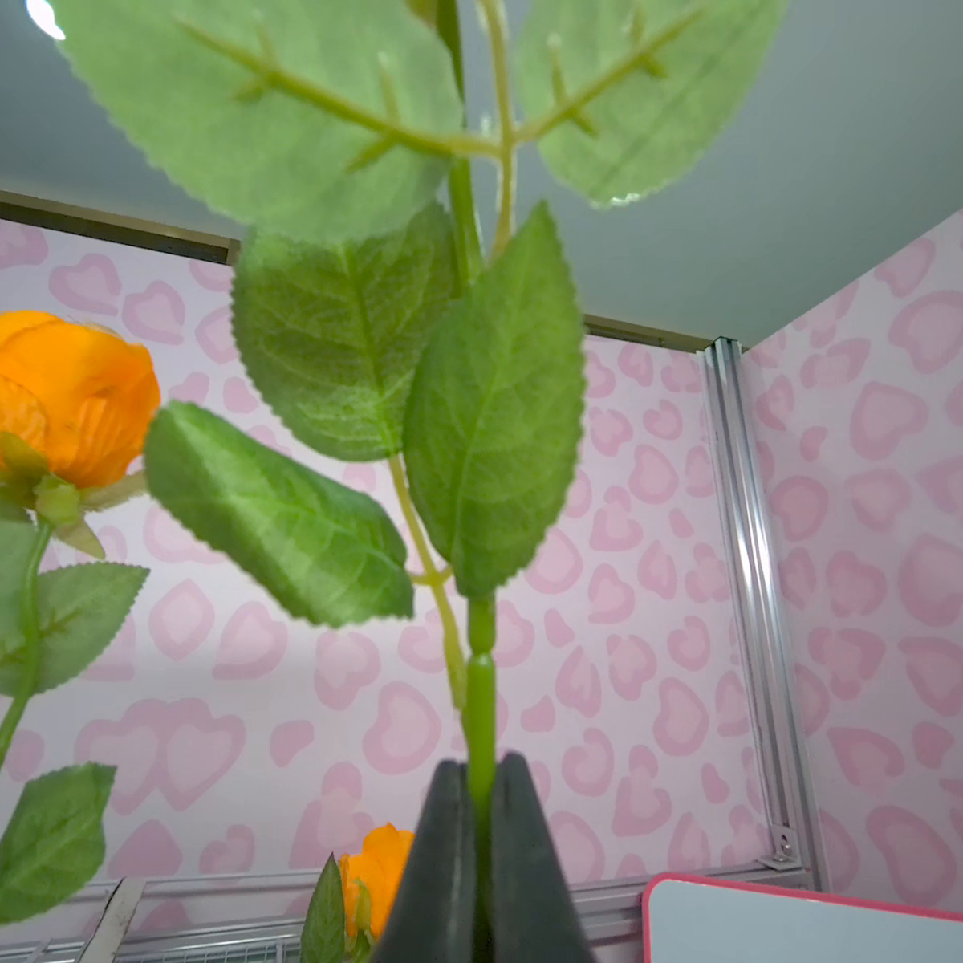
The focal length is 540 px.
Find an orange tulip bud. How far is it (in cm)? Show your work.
Pixel: (60, 386)
Edge pixels: (27, 469), (66, 322)
Size in the image = √((66 - 27)² + (469 - 322)²) = 152 px
Actual size ≈ 5.0 cm
Distance from the camera = focal length × actual size / size in the image = 540 × 5.0 / 152 = 17.8 cm
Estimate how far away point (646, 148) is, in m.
0.08
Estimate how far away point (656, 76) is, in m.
0.07
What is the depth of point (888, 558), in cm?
52.3
